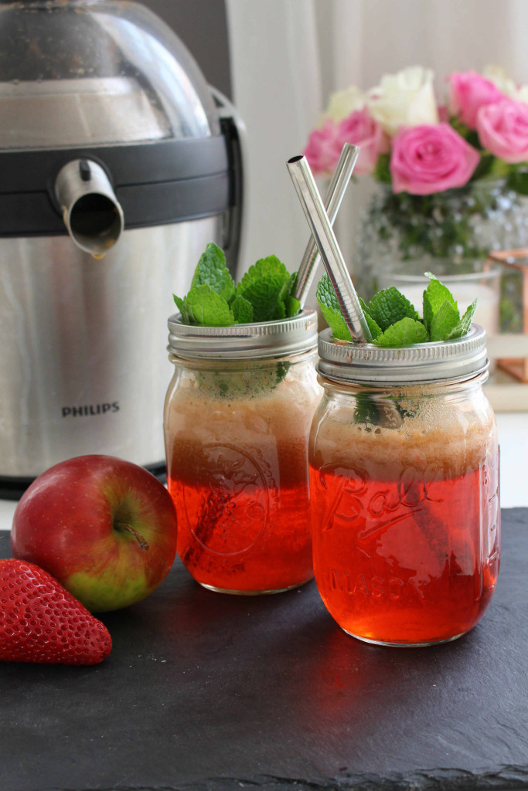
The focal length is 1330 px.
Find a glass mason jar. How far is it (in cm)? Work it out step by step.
Pixel: (403, 490)
Edges: (403, 348), (406, 645)
Size in pixels = sqrt((406 - 403)^2 + (645 - 348)^2) = 297 px
Physical size ≈ 12.6 cm
Depth = focal length * physical size / size in pixels = 1330 * 12.6 / 297 = 56.4 cm
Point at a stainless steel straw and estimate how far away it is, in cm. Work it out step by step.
Pixel: (328, 249)
Edges: (294, 157), (363, 341)
Size in pixels = sqrt((363 - 294)^2 + (341 - 157)^2) = 197 px
Physical size ≈ 8.1 cm
Depth = focal length * physical size / size in pixels = 1330 * 8.1 / 197 = 54.7 cm
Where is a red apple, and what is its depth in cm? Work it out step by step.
Pixel: (98, 530)
Edges: (22, 497), (172, 561)
Size in pixels = sqrt((172 - 22)^2 + (561 - 497)^2) = 163 px
Physical size ≈ 7.6 cm
Depth = focal length * physical size / size in pixels = 1330 * 7.6 / 163 = 62.0 cm
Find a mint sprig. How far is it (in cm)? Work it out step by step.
Pixel: (401, 315)
Edges: (321, 308), (471, 320)
Size in pixels = sqrt((471 - 321)^2 + (320 - 308)^2) = 150 px
Physical size ≈ 6.4 cm
Depth = focal length * physical size / size in pixels = 1330 * 6.4 / 150 = 56.7 cm
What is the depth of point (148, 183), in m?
0.74
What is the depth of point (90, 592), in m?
0.61
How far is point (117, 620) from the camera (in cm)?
63.0
